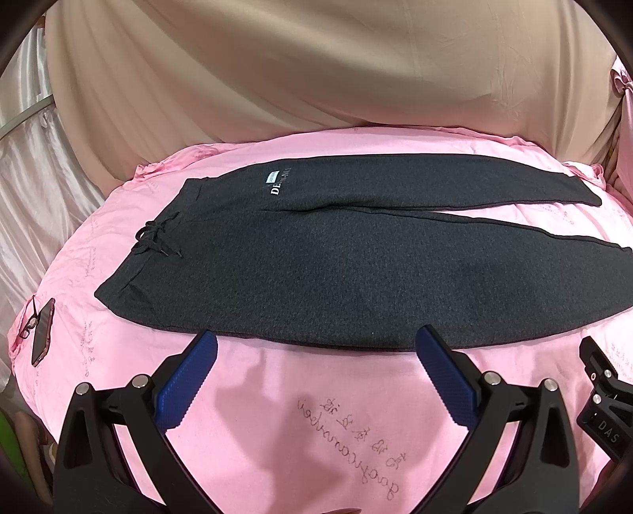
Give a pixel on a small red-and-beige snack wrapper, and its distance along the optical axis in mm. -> not in frame
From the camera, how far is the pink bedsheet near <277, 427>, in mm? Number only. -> 150
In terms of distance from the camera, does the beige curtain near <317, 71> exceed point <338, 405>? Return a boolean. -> true
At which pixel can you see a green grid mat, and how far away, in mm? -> not visible
